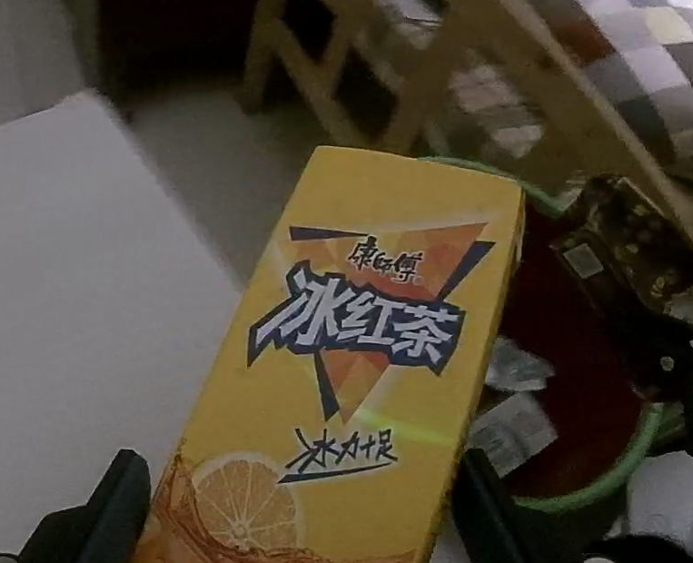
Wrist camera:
I'd like the distance from the camera to the point at [655, 235].
19.5 cm.
Estimate how far from the lens the point at [35, 197] is.
30.6 cm.
How far away does the point at [466, 235] sit from the point where this was shot?
11.5 cm.
checking depth order, the point at [76, 332] or the point at [618, 325] nearer the camera?
The point at [618, 325].
Judging from the image, how far is the point at [628, 305] from the point at [669, 290]?
3.2 cm.
From this vantage point, how far off is the point at [669, 290]?
19.5 cm.
